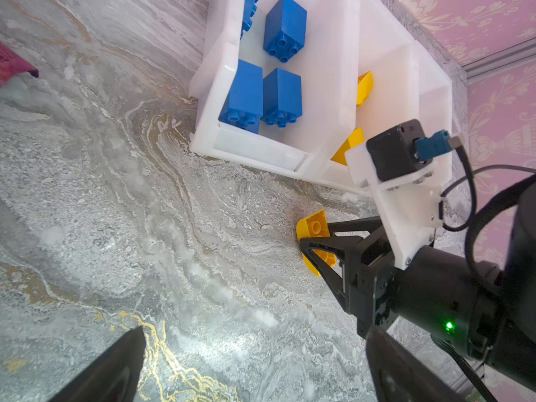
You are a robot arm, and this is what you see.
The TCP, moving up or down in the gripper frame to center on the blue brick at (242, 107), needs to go 70 millimeters up.
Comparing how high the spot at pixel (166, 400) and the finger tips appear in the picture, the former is lower.
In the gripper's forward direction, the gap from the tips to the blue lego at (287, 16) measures 225 millimeters.
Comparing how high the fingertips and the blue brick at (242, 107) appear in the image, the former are lower.
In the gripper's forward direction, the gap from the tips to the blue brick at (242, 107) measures 134 millimeters.
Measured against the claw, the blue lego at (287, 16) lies right.
